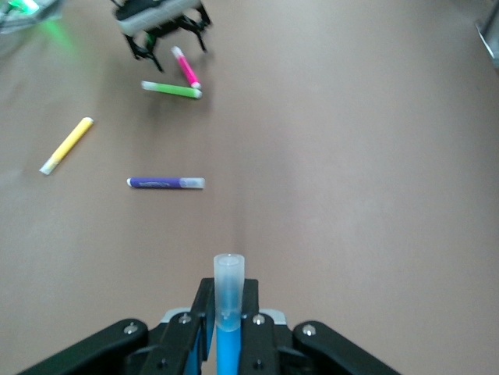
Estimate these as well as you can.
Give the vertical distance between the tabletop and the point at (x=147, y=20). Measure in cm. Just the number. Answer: 13.5
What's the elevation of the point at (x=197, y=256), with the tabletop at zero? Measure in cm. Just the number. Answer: 0.0
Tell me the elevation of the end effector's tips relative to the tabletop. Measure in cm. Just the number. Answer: 21.6
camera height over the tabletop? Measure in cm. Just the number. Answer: 38.2
